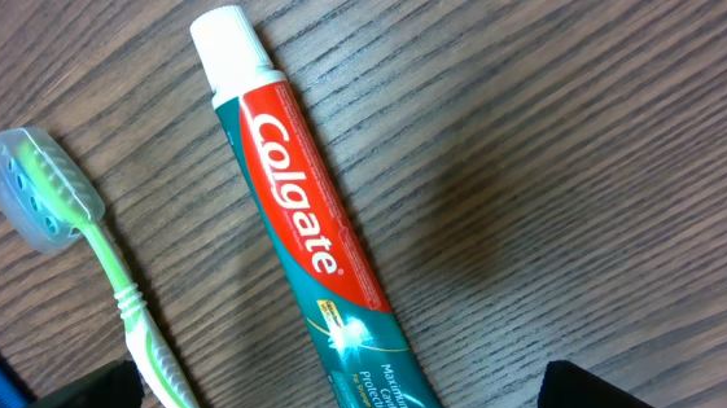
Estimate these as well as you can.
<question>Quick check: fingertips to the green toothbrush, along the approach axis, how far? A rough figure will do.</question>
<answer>Approximately 5cm</answer>
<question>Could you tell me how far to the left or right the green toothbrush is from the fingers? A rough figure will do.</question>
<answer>Left by 9cm</answer>
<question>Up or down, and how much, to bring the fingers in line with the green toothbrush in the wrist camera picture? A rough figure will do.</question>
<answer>Up by 3cm</answer>
